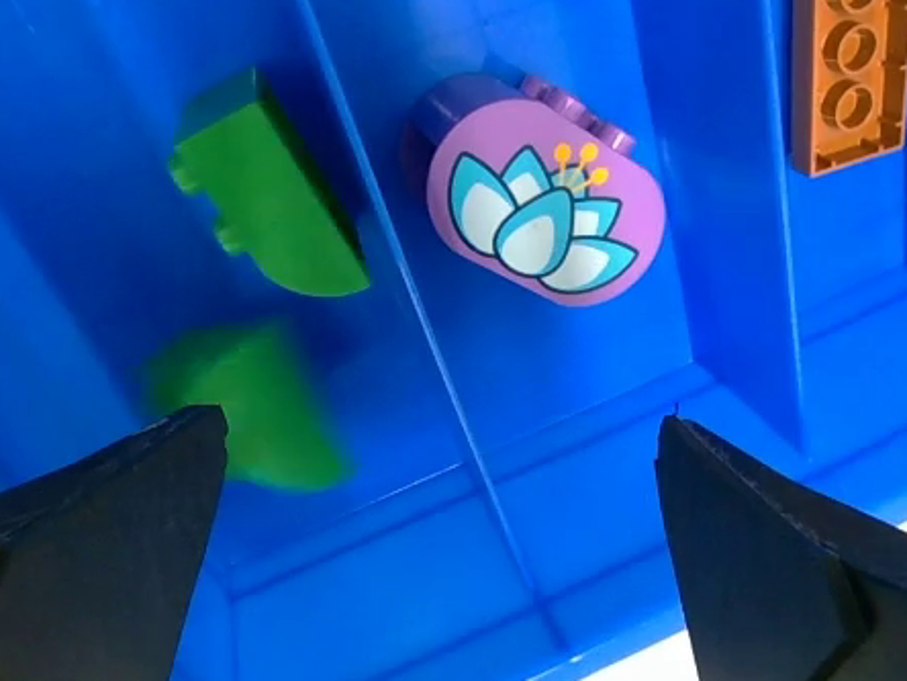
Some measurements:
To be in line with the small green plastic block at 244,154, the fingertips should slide 39 mm to the left.
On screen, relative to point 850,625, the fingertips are higher.
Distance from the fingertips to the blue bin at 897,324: 171 mm.
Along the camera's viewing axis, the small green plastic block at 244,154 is 161 mm out.
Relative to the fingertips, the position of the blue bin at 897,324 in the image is higher.
